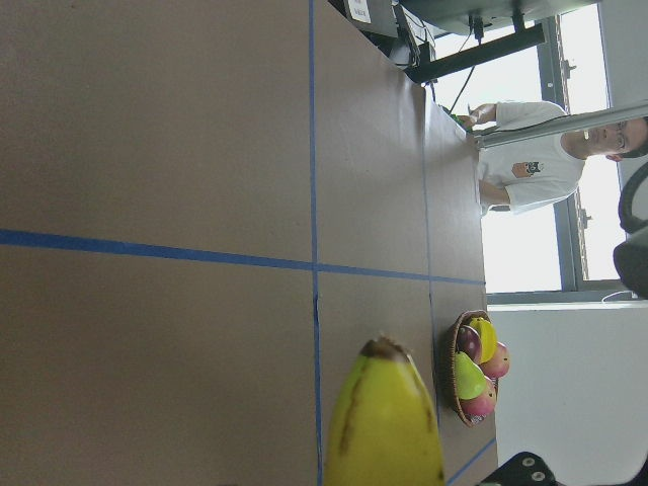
> Would a 1 in slot accommodate the green fruit @ (469, 375) widthwise?
No.
> distance camera the green fruit @ (469, 375)
Report lengths in inches. Round it.
35 in.
> Give me the longest visible dimension of the green fruit @ (469, 375). Report lengths in inches. Round it.
3 in.
